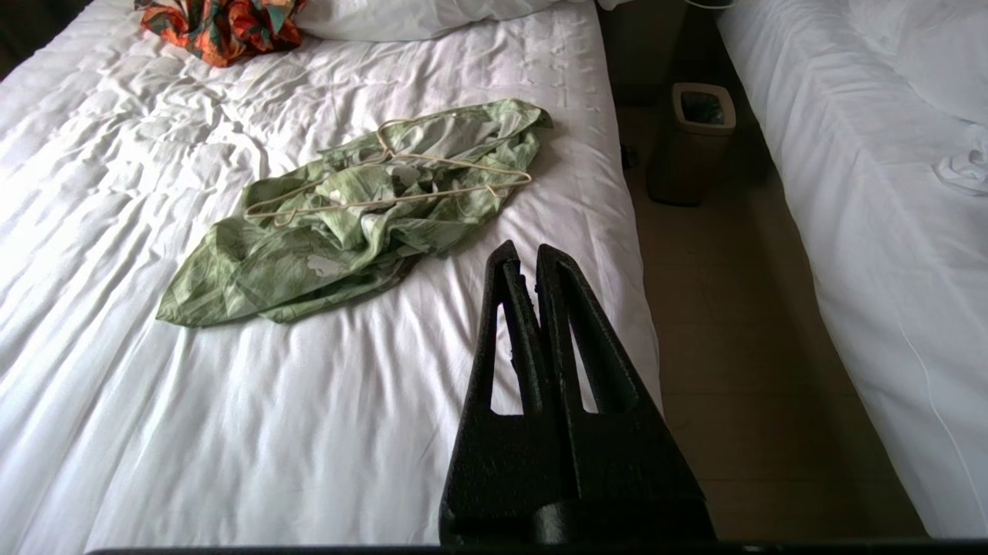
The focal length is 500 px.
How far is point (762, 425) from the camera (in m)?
1.19
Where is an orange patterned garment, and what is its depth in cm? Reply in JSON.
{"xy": [228, 29], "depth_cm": 96.1}
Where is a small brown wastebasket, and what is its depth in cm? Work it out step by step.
Pixel: (691, 143)
Edge pixels: (673, 204), (710, 84)
Apparent size = sqrt((710 - 673)^2 + (204 - 84)^2) = 126 px
Actual size: about 36.9 cm
Distance from the camera = focal length * actual size / apparent size = 500 * 36.9 / 126 = 146.4 cm
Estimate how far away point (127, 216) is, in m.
0.72
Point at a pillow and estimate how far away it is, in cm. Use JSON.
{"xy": [942, 62], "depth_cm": 87.6}
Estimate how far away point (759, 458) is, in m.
1.15
